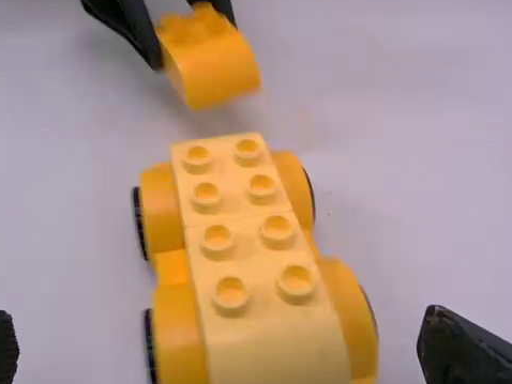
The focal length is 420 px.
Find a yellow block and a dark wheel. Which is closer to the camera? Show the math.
Yellow block: pixel (210, 66), depth ≈ 16.8 cm
Dark wheel: pixel (149, 352), depth ≈ 10.8 cm
Depths: 10.8 < 16.8
Closer to the camera: dark wheel
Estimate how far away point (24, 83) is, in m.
0.241
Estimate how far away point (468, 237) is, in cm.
16.1
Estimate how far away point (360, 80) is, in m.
0.238
